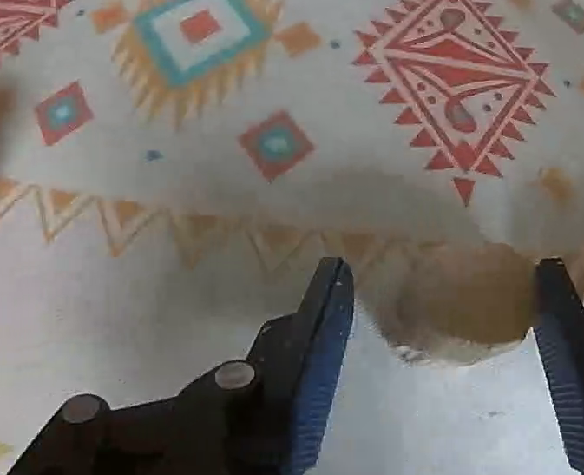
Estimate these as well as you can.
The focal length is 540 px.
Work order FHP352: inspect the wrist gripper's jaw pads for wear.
- The pale beige round fruit located at [464, 304] or the point at [451, 186], farther from camera? Reply in plain English.
- I'd go with the point at [451, 186].
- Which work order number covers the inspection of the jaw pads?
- The work order number is FHP352.
- Give me the depth of the point at [456, 279]. (in cm) Reply in plain English.
- 10.3 centimeters from the camera.
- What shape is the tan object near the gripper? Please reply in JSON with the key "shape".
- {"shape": "round"}
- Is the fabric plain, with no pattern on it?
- No, it's printed with colourful geometric shapes.
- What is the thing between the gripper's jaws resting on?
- On a patterned cloth
- Say the depth of the point at [347, 447]. (in cm) Reply in plain English.
- Close to 11.7 centimeters.
